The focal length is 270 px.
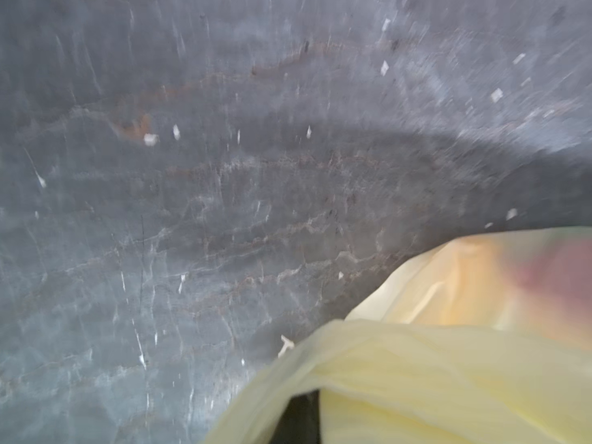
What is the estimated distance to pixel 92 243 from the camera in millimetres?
159

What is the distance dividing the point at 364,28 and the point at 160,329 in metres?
0.198

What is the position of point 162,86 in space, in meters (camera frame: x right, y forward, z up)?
(-0.073, 0.155, 0.071)

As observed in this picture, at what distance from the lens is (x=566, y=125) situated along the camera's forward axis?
154mm

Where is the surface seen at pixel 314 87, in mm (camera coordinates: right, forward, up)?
(12, 154, 73)

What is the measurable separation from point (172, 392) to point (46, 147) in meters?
0.141

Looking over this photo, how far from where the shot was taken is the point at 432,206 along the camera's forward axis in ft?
0.515

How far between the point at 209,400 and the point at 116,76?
17.5cm

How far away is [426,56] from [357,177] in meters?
0.080

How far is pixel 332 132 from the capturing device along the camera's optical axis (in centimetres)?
15.5

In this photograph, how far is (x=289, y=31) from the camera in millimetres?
152

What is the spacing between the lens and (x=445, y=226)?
0.157 meters

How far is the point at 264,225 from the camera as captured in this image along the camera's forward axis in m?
0.158

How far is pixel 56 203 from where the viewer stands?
0.519 feet

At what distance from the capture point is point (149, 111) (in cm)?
15.5

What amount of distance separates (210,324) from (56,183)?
0.108m

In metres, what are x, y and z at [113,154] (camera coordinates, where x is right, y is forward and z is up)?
(-0.098, 0.157, 0.035)

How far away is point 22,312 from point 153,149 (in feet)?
0.345
